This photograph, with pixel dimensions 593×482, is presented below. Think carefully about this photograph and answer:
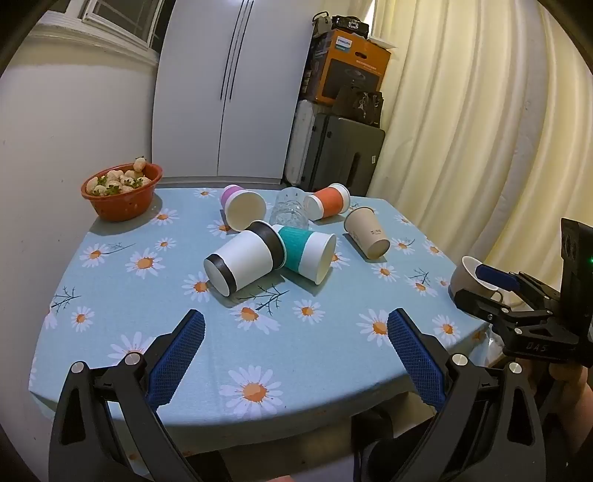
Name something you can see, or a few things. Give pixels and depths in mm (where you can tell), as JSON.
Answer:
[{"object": "daisy tablecloth", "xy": [148, 296], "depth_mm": 245}, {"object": "clear glass", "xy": [289, 209]}, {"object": "purple cup", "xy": [243, 207], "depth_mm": 381}, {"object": "orange cup", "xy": [328, 202], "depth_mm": 472}, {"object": "beige cup", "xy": [366, 231], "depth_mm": 403}, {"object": "white ceramic mug", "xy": [471, 278], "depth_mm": 315}]

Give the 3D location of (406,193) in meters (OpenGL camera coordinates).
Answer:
(0.617, 0.307, -1.167)

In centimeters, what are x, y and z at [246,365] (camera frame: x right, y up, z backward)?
(-5.3, -12.2, -21.2)

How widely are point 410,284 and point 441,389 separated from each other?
35.7 cm

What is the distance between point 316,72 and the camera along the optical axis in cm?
115.3

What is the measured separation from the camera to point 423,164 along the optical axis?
3.407ft

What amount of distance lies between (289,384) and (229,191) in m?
0.34

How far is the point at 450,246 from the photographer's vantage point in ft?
3.06

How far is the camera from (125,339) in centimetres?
18.8

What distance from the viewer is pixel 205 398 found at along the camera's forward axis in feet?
0.56

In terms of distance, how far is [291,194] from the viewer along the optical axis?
418 millimetres

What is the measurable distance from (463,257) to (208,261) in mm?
443

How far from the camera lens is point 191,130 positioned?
1298 mm

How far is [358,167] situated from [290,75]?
0.83 meters

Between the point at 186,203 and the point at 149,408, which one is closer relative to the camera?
the point at 149,408

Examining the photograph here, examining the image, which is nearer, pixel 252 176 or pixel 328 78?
pixel 328 78

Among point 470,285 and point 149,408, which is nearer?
point 149,408

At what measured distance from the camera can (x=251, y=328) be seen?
252mm
